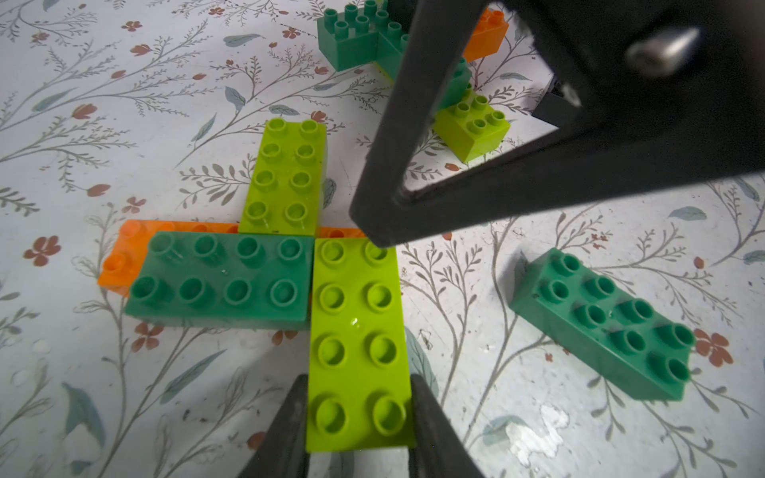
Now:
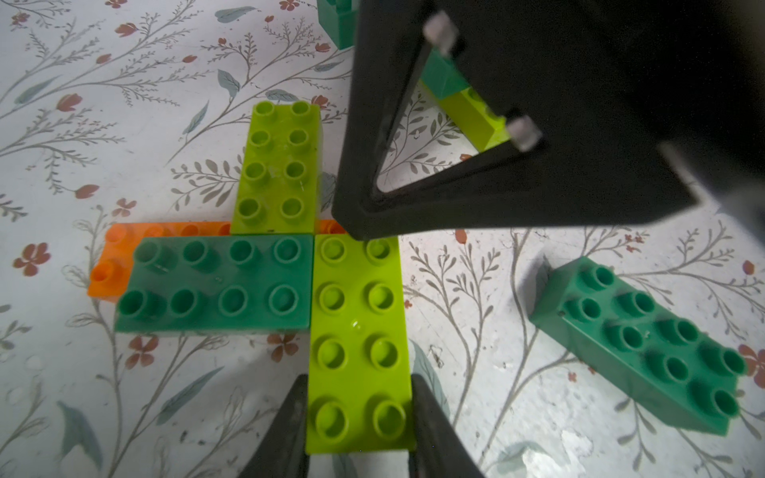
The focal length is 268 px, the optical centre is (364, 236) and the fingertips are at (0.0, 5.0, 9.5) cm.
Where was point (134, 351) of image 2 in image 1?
[140, 335]
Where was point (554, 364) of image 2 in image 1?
[532, 346]
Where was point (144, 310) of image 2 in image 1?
[155, 295]
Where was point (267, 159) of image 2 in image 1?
[276, 168]
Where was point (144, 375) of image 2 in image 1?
[148, 357]
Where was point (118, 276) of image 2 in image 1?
[128, 267]
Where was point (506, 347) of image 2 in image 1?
[489, 331]
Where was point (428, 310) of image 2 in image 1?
[417, 299]
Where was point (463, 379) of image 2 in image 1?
[450, 360]
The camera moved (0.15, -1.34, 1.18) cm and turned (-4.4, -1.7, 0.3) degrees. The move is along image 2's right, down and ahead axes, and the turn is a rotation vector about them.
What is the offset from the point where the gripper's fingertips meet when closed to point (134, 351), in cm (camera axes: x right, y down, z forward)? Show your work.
Match in image 1: (140, 335)
Lens distortion: small
Without the rotation = (140, 335) rotated by (4.4, 1.7, -0.3) degrees = (159, 311)
Disparity in y = 311 - 351 = -40 px
Pixels from centre = 311 - 236 = 75 px
Depth = (focal length * move down - pixels from centre * move ahead) / disparity = (268 * (-1.34) - 75 * 1.18) / (-40) = (-359.12 - 88.5) / (-40) = -447.62 / (-40) = 11.2 cm
Right of the camera ~ -9.6 cm
Down from the camera ~ 4.5 cm
From the fingertips = (right, down, depth) - fingertips = (-9.6, 4.5, 11.2) - (0.0, 5.0, 9.5) = (-9.6, -0.5, 1.7) cm
If I closed now, would that point be between the fingertips? no
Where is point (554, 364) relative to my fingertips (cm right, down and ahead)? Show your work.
Match in image 1: (532, 346)
Lens distortion: small
Without the rotation = (532, 346) rotated by (4.4, 1.7, -0.3) degrees = (539, 324)
Disparity in y = 324 - 364 = -40 px
Pixels from centre = 324 - 236 = 88 px
Depth = (focal length * move down - pixels from centre * move ahead) / disparity = (268 * (-1.34) - 88 * 1.18) / (-40) = (-359.12 - 103.84) / (-40) = -462.96 / (-40) = 11.6 cm
Right of the camera ~ 8.3 cm
Down from the camera ~ 5.2 cm
From the fingertips = (right, down, depth) - fingertips = (8.3, 5.2, 11.6) - (0.0, 5.0, 9.5) = (8.3, 0.2, 2.1) cm
If I closed now, would that point be between the fingertips? no
